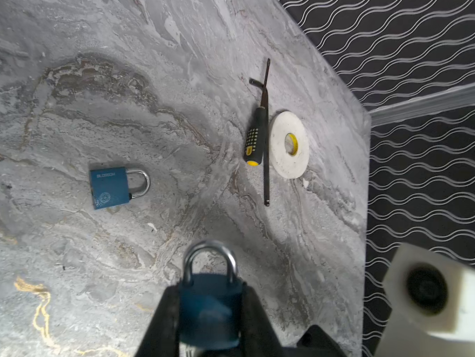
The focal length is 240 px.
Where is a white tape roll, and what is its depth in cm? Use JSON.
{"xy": [289, 159], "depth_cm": 44.0}
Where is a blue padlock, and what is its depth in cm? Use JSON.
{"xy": [209, 320], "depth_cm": 7.7}
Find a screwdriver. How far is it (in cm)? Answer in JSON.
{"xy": [256, 152], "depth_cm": 36.5}
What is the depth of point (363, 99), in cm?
71.6
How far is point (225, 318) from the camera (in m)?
0.080
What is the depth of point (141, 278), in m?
0.266
